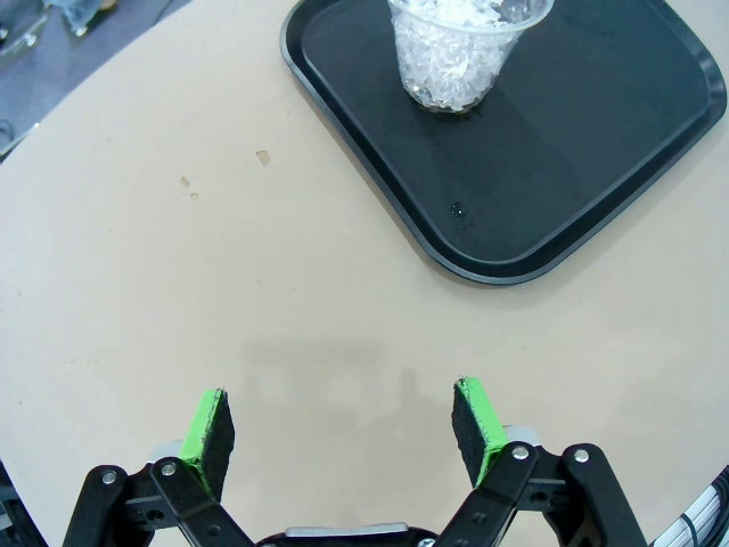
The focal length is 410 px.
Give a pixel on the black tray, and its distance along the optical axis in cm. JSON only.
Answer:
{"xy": [592, 171], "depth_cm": 24.1}

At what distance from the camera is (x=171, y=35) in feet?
0.935

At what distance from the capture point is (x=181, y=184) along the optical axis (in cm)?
26.8

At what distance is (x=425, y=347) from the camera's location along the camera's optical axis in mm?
243

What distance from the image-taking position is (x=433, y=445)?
236 millimetres

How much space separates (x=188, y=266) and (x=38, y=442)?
8.61 inches

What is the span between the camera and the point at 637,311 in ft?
0.763

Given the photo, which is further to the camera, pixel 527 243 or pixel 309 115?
pixel 309 115

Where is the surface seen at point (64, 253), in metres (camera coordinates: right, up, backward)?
(-0.233, 0.023, -0.272)

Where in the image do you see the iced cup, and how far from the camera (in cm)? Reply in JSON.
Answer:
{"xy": [461, 51], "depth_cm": 17.7}

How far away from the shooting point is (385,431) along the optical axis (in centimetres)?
24.0

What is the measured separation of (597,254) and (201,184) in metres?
0.271

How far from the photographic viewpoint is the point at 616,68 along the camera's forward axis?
246mm

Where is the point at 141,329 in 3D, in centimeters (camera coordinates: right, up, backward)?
(-14.9, -3.3, -26.0)

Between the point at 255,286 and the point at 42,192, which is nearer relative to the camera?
the point at 255,286

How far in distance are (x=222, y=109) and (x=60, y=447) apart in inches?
11.71

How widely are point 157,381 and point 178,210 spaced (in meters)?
0.119

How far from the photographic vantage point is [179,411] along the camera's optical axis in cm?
25.1
